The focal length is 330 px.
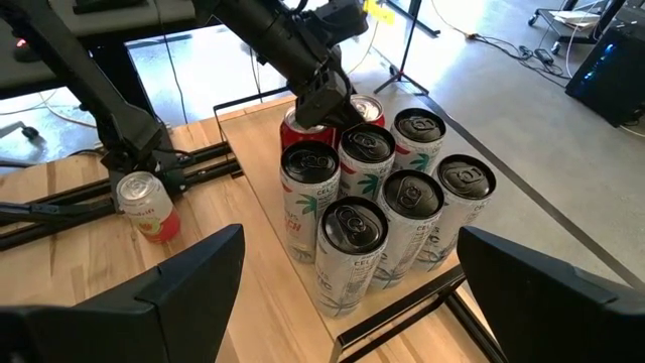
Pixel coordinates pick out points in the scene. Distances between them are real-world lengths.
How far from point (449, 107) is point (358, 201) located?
222.8 cm

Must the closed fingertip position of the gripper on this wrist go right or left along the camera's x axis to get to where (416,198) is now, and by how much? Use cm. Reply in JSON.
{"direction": "right", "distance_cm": 6.5}

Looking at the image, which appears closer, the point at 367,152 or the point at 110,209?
the point at 367,152

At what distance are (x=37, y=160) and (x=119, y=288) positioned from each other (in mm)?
2224

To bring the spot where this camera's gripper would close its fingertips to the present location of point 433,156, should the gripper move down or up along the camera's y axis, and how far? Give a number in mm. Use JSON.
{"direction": "up", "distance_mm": 45}

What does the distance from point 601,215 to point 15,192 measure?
2371 millimetres

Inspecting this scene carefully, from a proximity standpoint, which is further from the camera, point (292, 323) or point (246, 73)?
point (246, 73)

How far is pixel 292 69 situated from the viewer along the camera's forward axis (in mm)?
344

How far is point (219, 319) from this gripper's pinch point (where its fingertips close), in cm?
4.9

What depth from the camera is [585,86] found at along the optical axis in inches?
92.56

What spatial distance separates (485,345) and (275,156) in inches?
16.68

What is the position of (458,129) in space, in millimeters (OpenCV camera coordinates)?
(842, -340, 2131)

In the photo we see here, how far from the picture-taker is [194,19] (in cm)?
82.7

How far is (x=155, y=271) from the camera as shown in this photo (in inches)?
2.78

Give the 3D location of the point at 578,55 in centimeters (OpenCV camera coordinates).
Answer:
(211.6, -106.4, 273.9)

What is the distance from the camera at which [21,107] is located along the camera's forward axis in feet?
6.405

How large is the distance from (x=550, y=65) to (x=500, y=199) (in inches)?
66.47

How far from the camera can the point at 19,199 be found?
0.598 metres

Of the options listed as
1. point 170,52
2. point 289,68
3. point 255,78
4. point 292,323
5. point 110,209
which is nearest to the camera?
point 289,68

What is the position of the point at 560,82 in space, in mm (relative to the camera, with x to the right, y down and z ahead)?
(1851, -795, 2586)

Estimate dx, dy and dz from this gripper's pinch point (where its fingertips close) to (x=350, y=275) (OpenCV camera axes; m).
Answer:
(0.007, 0.059, 0.161)

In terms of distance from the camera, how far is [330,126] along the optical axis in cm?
36.5

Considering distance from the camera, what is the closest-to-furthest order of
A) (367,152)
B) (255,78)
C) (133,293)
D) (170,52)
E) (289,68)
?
(133,293), (367,152), (289,68), (255,78), (170,52)

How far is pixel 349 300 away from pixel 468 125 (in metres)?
2.116

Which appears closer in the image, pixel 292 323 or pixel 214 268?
pixel 214 268

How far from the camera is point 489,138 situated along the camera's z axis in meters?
2.101

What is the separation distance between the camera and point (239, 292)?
0.519 m
